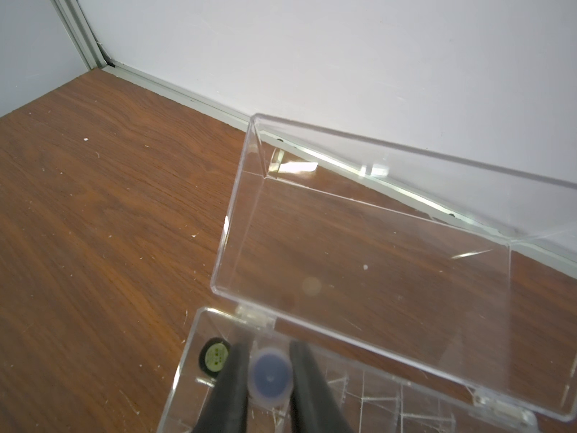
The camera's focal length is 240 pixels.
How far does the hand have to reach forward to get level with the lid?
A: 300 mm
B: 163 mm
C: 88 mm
B
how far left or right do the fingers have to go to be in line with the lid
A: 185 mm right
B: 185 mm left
A
